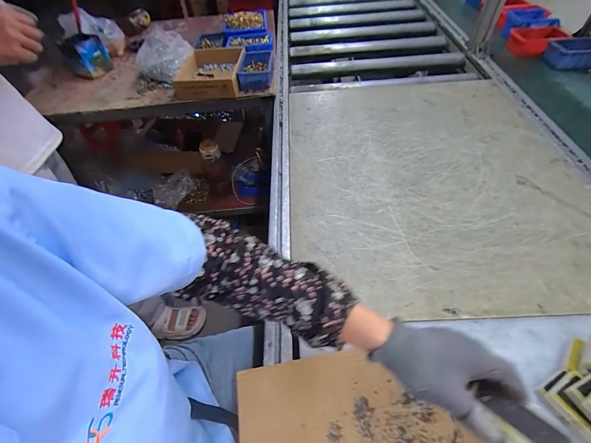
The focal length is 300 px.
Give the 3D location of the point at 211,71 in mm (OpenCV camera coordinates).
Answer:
(-269, -478, 943)

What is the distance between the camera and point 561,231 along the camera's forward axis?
0.527m

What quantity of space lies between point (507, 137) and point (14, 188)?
0.858m

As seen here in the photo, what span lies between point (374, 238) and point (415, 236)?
0.075 m

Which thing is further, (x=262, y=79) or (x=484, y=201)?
(x=262, y=79)

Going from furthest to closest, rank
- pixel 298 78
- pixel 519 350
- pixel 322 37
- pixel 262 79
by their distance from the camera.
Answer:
pixel 322 37
pixel 298 78
pixel 262 79
pixel 519 350

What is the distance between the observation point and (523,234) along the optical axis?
52.8 cm

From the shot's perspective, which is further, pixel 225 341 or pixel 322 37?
pixel 322 37

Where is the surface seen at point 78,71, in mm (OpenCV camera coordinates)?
(-714, -495, 973)

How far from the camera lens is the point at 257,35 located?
1003mm

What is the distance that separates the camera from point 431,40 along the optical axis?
1.113 metres

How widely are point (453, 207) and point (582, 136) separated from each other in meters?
0.408

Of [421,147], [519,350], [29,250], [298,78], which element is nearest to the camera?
[29,250]

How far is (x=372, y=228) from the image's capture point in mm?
558

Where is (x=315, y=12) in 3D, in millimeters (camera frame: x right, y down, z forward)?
(90, -948, 1344)

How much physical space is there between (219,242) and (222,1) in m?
2.727

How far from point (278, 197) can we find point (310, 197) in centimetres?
7.3

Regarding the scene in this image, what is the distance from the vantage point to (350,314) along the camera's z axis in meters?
0.289

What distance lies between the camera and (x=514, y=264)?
1.624ft

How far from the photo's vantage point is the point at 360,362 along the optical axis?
0.412m

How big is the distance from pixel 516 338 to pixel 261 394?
0.368 metres

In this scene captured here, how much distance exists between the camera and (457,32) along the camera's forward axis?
1.146 m

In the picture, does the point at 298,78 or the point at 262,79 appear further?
the point at 298,78
